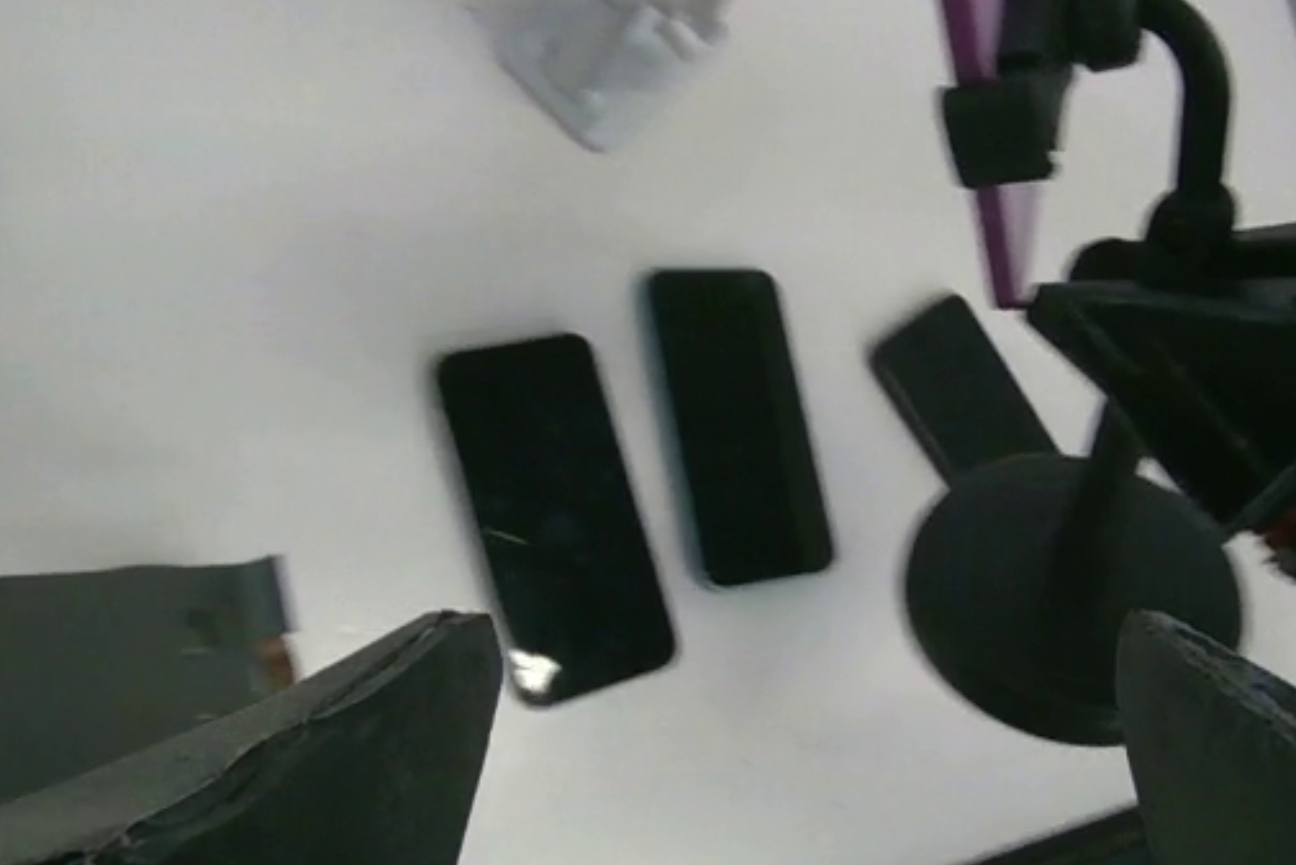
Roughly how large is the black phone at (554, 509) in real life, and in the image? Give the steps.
Physical size ≈ 14.3 cm
Edge pixels: (512, 344), (600, 687)
Size in pixels = √((600 - 512)² + (687 - 344)²) = 354 px
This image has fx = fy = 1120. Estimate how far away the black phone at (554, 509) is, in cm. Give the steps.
Depth = focal length × physical size / size in pixels = 1120 × 14.3 / 354 = 45.2 cm
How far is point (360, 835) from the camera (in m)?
0.105
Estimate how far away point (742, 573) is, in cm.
48.0
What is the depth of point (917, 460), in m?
0.547
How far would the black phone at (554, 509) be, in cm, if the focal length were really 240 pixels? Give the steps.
Depth = focal length × physical size / size in pixels = 240 × 14.3 / 354 = 9.7 cm
